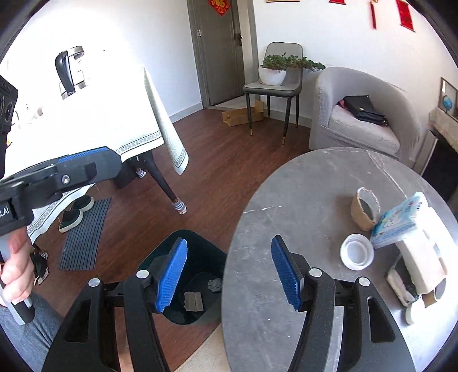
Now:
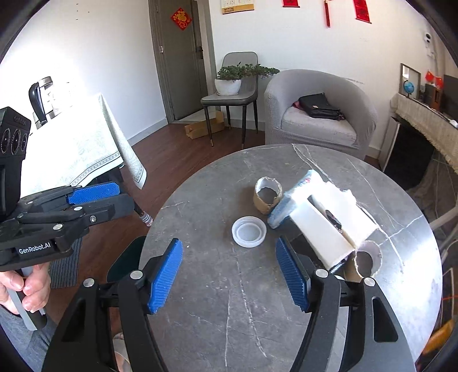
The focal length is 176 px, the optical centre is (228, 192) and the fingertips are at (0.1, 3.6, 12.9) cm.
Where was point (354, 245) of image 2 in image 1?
[447, 272]
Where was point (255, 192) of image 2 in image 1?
[356, 204]
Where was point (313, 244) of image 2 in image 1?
[420, 273]
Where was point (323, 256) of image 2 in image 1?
[426, 285]
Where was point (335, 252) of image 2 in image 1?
[434, 279]
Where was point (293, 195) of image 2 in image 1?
[417, 221]
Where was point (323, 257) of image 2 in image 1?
[426, 286]
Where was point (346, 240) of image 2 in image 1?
[442, 267]
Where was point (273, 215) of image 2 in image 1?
[382, 235]
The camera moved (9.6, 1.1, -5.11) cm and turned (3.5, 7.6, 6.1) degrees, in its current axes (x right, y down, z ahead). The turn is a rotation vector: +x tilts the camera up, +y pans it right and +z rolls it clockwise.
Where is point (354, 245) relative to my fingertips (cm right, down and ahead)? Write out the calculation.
Same point in image 1: (447, 272)
Lens distortion: too large to triangulate
Depth by eye ≈ 11.7 cm
Right of the camera ≈ 10.7 cm
Down from the camera ≈ 4.4 cm
Offset = (right, down, depth) - fingertips = (10.7, 4.4, 11.7) - (0.1, 3.6, 12.9) = (10.6, 0.8, -1.2) cm
Between the fingers? no
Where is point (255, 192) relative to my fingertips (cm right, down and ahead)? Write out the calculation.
Same point in image 1: (356, 204)
Lens distortion: too large to triangulate
Depth by eye ≈ 23.7 cm
Right of the camera = (x - centre x) * depth / focal length = (255 - 228) * 23.7 / 176 = 3.6 cm
Down from the camera = (y - centre y) * depth / focal length = (192 - 192) * 23.7 / 176 = 0.0 cm
Offset = (right, down, depth) - fingertips = (3.6, 0.0, 23.7) - (0.1, 3.6, 12.9) = (3.5, -3.6, 10.8) cm
Between the fingers? no
